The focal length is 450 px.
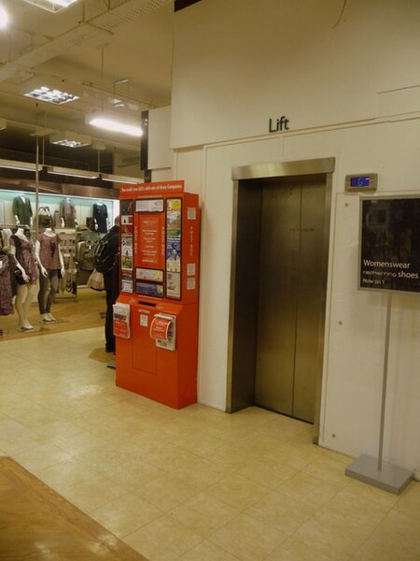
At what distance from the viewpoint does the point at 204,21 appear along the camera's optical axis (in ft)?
13.1

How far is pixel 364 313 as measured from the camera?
324 centimetres

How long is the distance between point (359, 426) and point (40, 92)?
5.44 meters

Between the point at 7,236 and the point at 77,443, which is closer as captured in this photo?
the point at 77,443

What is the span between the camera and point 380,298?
3.16m

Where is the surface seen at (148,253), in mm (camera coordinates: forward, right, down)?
(4332, -591, -257)

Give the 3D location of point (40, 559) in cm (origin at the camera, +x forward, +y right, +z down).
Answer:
(225, -85, 140)

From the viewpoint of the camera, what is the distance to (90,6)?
4746mm

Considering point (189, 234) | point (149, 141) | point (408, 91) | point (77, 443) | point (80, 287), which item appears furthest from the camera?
point (80, 287)

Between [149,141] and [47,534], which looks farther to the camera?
[149,141]

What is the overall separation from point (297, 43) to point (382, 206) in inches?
59.9

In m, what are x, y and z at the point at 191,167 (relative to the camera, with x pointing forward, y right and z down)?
(4.30, -0.17, -1.08)

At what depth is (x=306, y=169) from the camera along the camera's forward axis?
3453 mm

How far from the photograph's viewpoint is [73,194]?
11.5 metres

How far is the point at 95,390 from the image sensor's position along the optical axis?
15.3 ft

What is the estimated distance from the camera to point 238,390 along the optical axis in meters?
4.18

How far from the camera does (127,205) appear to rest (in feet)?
14.8

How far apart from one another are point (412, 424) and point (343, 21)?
286 centimetres

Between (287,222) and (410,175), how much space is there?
49.6 inches

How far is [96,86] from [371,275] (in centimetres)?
604

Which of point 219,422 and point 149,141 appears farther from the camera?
point 149,141

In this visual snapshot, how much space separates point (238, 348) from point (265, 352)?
0.31 meters

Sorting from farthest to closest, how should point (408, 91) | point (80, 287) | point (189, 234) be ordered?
point (80, 287)
point (189, 234)
point (408, 91)
